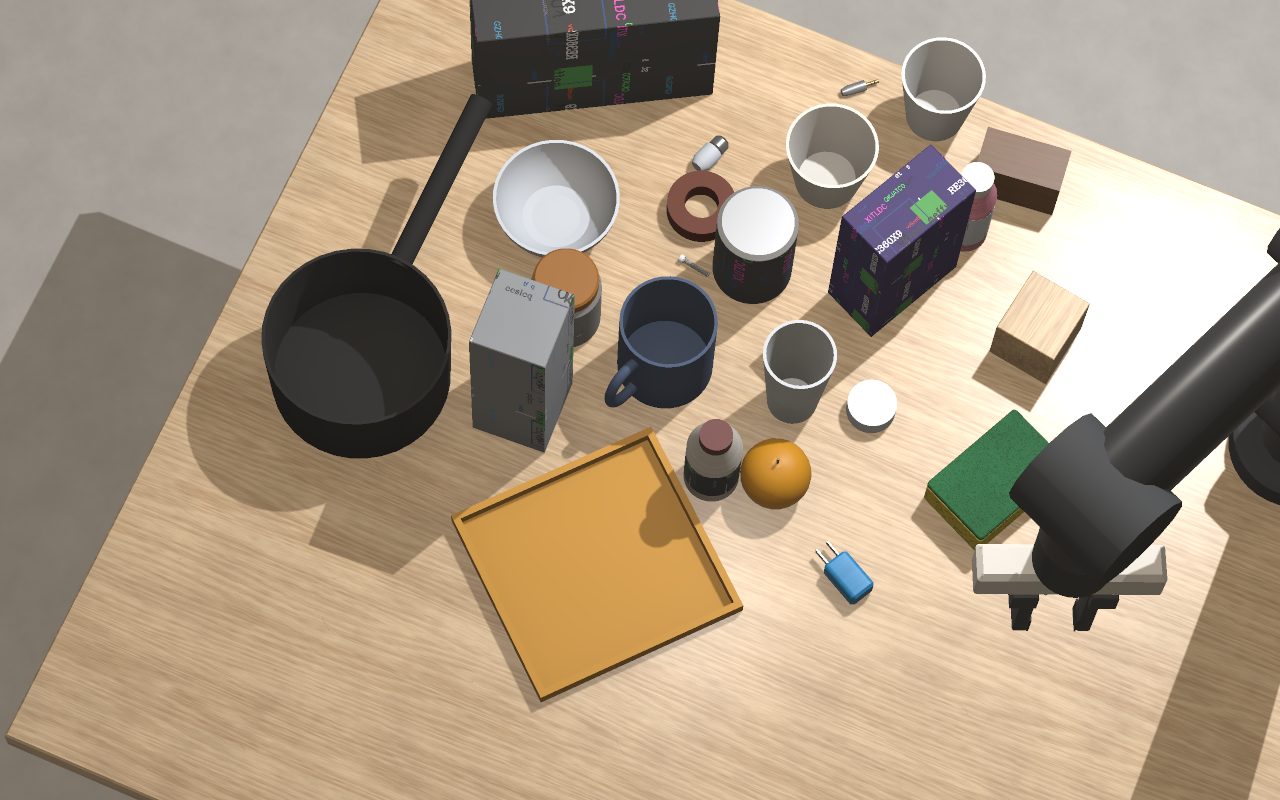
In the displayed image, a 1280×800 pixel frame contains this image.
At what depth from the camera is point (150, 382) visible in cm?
422.2

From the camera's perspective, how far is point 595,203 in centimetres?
356.3

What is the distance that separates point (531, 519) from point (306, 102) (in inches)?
40.78

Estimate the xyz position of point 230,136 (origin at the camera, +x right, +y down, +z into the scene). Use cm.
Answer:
(-46.4, -29.9, 433.2)

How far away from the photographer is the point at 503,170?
353.2 cm

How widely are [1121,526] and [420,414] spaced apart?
0.773 m

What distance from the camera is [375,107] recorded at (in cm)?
360.5

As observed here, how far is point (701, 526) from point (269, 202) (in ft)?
3.394

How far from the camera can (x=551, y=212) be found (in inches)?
140.40

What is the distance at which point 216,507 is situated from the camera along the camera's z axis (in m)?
3.458

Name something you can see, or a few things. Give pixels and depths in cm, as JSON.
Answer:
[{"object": "bottle", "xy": [713, 460], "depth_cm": 339.3}, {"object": "cap", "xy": [871, 406], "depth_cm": 348.9}]

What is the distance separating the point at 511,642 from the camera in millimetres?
3417

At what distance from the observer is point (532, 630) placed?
342.0 centimetres

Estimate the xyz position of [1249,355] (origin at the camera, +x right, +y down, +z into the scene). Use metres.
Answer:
(0.464, -0.034, 2.909)

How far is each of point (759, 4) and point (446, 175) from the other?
1029mm
